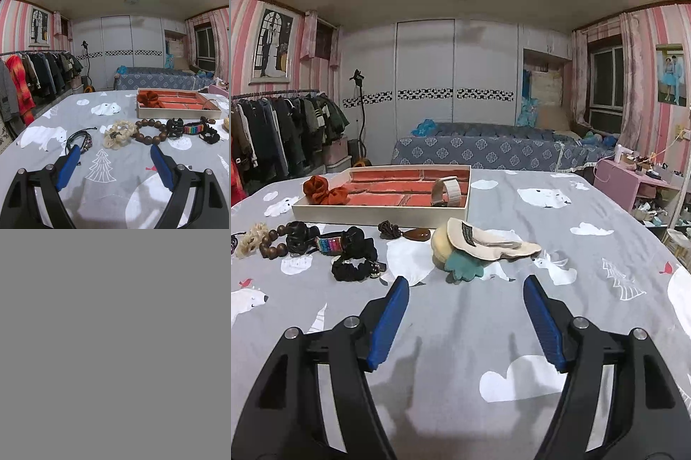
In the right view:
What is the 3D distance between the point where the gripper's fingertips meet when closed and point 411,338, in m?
0.077

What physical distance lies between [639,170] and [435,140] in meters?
1.608

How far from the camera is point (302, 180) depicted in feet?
1.810

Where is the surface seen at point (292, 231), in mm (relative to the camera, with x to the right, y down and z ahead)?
(-232, 3, 237)

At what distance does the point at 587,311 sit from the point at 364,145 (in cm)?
376.0

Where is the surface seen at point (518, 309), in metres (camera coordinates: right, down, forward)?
(0.052, 0.073, 0.187)

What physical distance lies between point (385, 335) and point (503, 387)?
4.02 inches

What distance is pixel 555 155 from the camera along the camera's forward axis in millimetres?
1513

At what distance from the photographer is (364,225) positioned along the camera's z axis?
1.069 feet

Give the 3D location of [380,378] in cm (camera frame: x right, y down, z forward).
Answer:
(-5.9, 11.0, 12.5)

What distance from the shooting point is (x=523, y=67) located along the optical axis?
8.837 ft

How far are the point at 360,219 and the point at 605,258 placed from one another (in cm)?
36.2

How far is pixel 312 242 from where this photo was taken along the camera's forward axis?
26.1cm

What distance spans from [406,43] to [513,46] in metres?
1.683

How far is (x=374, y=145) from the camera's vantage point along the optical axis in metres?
3.236

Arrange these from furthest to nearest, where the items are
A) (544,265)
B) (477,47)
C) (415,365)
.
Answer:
(477,47), (544,265), (415,365)

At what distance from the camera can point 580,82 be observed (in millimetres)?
2338

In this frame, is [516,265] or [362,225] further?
[362,225]

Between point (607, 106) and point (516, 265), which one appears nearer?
point (516, 265)

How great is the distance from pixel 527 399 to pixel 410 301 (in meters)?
0.135

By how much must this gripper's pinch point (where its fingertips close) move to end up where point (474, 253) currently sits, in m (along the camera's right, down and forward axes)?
(0.011, -0.010, 0.096)

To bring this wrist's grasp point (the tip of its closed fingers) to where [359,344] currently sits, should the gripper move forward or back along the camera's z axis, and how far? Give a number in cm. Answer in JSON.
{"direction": "back", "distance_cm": 6.6}

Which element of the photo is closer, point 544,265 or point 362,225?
point 544,265

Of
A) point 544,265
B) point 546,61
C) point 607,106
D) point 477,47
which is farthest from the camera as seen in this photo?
point 546,61

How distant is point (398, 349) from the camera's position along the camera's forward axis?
15.0cm

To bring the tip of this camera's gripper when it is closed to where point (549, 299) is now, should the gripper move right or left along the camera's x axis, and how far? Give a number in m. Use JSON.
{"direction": "right", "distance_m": 0.036}

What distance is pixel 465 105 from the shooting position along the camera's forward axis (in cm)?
302.4
